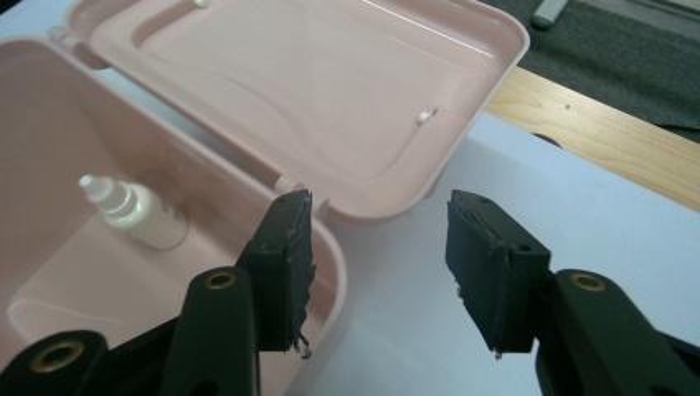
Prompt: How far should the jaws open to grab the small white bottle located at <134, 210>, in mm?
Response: About 29 millimetres

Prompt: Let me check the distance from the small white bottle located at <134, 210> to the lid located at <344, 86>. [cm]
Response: About 14.4 centimetres

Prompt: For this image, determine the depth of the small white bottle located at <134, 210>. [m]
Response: About 0.213 metres

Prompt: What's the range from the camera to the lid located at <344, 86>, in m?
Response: About 0.200 metres

